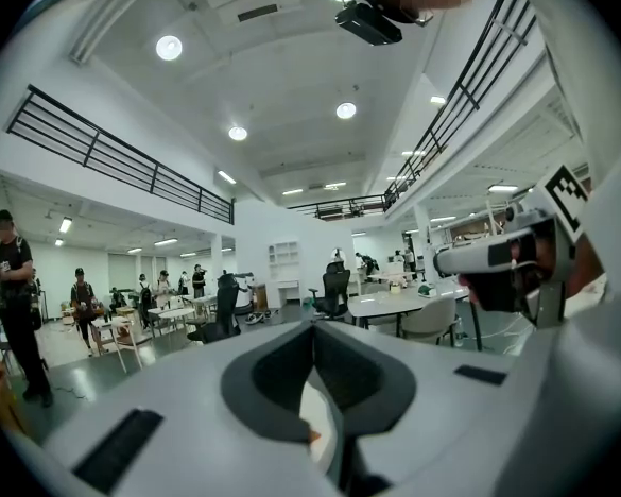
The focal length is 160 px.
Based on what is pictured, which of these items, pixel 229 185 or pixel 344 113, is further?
pixel 229 185

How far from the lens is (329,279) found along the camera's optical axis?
2.347 m

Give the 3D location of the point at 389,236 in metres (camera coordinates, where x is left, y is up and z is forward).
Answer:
(-3.524, 0.536, 6.729)

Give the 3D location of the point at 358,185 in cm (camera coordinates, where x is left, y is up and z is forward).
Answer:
(-302.2, 401.3, 948.8)

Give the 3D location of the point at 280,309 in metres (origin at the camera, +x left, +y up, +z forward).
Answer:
(0.797, -1.637, 4.127)

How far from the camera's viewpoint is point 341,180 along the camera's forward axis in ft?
29.199

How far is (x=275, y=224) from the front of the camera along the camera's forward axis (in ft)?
16.624

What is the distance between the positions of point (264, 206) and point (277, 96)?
349.8 centimetres

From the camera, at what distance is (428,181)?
2950mm

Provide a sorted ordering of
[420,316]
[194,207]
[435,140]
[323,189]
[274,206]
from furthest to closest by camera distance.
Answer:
1. [323,189]
2. [274,206]
3. [194,207]
4. [435,140]
5. [420,316]

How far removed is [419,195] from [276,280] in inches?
176.86

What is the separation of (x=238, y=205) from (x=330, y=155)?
4641 millimetres

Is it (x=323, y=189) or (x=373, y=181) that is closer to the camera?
(x=373, y=181)

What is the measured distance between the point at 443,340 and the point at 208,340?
111.16 inches

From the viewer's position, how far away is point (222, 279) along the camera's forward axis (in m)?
1.696

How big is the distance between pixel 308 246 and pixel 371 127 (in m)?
5.124

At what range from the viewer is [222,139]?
4.653 meters

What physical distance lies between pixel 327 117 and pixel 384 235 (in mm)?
5288

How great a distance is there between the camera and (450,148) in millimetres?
1947

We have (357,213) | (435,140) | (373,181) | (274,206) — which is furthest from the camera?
(373,181)

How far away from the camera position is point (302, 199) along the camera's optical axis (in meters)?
9.705

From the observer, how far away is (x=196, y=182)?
12.976ft

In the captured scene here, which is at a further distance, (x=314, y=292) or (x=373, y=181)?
(x=373, y=181)
